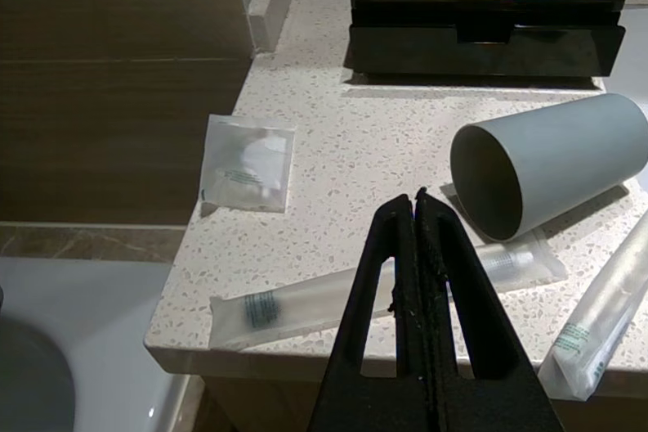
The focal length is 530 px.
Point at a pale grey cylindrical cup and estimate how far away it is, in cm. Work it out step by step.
Position in the image: (538, 158)
Opposite edges: (540, 109), (564, 211)
Span in pixels = √((564 - 540)² + (211 - 109)²) = 105 px
Actual span ≈ 6.3 cm
Depth = focal length × actual span / span in pixels = 530 × 6.3 / 105 = 31.8 cm
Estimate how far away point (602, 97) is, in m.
0.342
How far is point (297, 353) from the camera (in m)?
0.308
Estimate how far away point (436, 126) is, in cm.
42.6
